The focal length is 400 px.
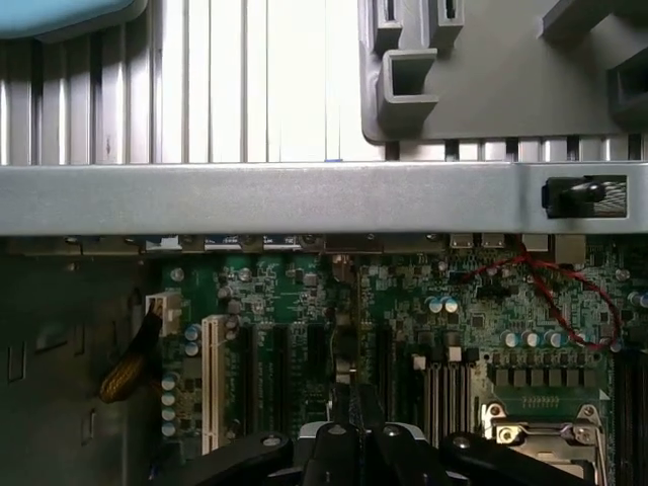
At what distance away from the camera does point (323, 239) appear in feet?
0.44

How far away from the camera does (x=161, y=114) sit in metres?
0.26

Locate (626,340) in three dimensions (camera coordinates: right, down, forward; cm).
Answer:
(18.3, 5.6, 23.7)

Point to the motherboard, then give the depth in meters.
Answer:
(456, 335), 0.237 meters

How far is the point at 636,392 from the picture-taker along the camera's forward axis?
0.23 metres

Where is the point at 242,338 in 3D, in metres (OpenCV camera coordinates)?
(-0.048, 0.054, 0.237)

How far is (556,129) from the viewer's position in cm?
25.4

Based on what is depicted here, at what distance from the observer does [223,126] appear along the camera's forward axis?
0.852 ft

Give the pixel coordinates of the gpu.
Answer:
(344, 354)

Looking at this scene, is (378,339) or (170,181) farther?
(378,339)

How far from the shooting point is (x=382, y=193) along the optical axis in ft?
0.30

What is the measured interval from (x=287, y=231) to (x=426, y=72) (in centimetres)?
18.7

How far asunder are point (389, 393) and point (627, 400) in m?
0.14

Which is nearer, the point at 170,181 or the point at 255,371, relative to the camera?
the point at 170,181

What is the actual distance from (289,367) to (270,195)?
17.3 cm

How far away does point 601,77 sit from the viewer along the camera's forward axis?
0.836 ft

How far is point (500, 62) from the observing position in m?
0.26

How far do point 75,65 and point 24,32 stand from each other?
0.098 ft
